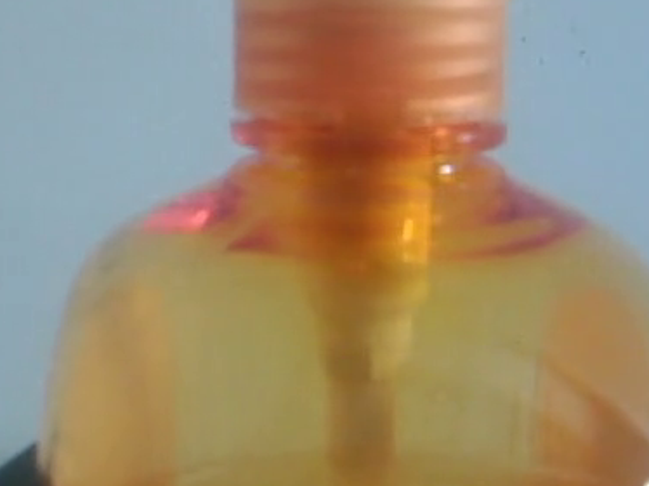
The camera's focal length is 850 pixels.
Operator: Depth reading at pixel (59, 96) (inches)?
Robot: 18.6 inches
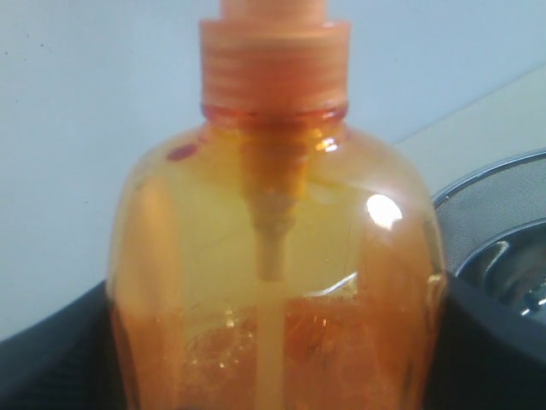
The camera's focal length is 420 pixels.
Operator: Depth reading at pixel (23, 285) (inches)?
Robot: 18.4 inches
